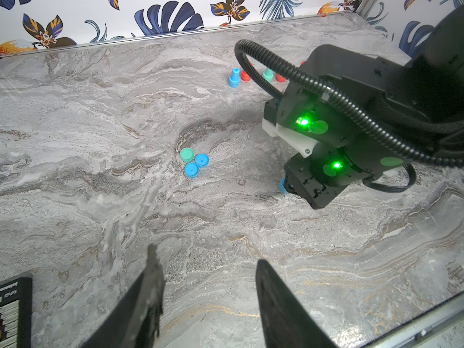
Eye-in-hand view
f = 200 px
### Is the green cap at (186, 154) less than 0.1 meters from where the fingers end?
no

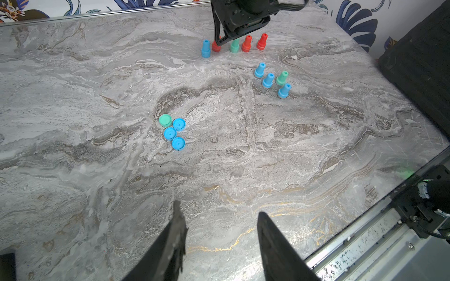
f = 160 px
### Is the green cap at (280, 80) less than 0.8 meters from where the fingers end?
yes

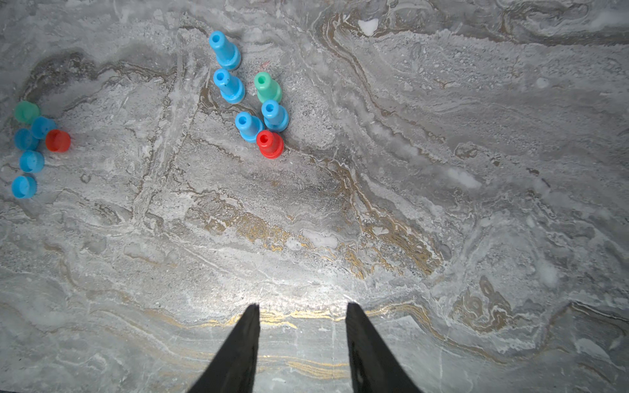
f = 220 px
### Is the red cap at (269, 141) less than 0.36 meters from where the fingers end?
yes

